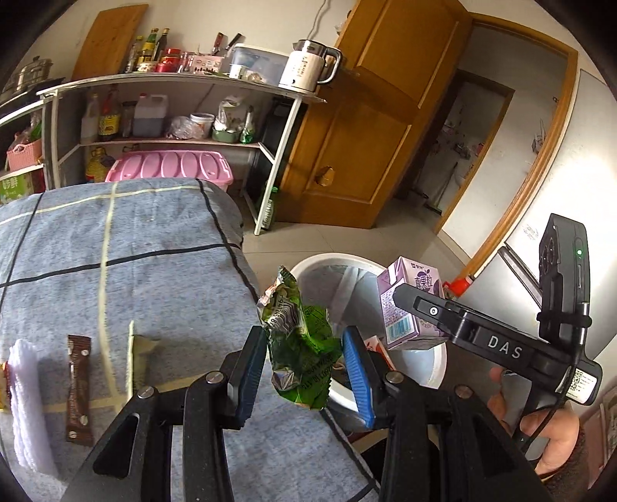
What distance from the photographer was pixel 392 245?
1.698m

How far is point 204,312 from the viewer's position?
8.24 inches

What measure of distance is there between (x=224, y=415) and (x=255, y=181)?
1.344 m

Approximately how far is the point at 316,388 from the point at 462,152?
393.2 centimetres

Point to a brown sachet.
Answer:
(79, 390)

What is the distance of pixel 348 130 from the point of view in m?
1.078

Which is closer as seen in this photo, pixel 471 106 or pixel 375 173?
pixel 375 173

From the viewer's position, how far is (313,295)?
0.368m

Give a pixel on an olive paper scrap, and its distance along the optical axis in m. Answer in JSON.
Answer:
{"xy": [140, 347], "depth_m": 0.148}

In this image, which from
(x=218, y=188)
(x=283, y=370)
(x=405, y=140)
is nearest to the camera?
(x=283, y=370)

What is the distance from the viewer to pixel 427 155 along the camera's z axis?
2.535 m

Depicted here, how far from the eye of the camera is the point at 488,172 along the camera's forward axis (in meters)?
1.683

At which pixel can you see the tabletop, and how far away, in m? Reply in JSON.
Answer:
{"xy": [154, 247], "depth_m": 0.241}

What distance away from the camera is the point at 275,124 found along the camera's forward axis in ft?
3.458

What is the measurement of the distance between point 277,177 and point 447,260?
1.728 meters

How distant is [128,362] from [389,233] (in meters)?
1.914

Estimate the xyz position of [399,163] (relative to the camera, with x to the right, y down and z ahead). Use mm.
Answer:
(614, -695, 1353)

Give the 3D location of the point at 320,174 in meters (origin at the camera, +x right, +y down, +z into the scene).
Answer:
(0.080, -0.527, 1.235)

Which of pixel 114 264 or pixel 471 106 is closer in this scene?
pixel 114 264

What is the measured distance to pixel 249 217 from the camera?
4.197ft
